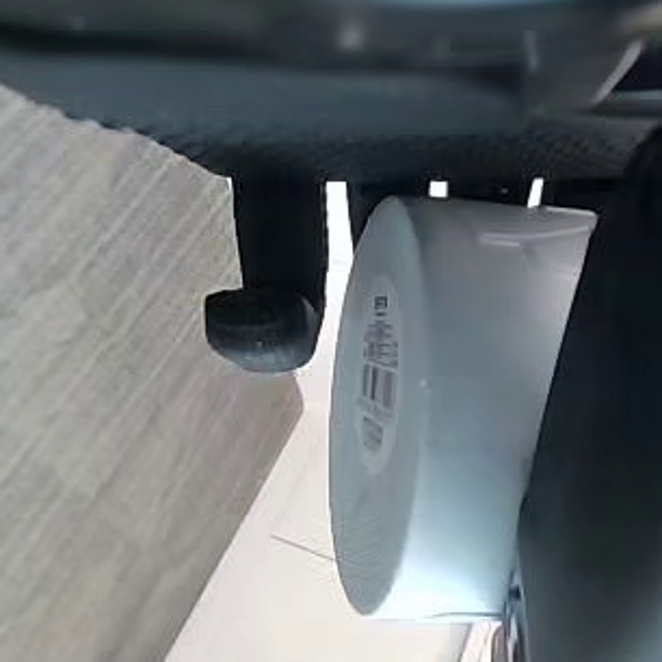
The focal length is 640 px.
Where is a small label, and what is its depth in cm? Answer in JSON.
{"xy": [377, 390], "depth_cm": 9.9}
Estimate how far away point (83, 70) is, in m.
0.055
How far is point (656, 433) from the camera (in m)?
0.054
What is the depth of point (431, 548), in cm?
8.5
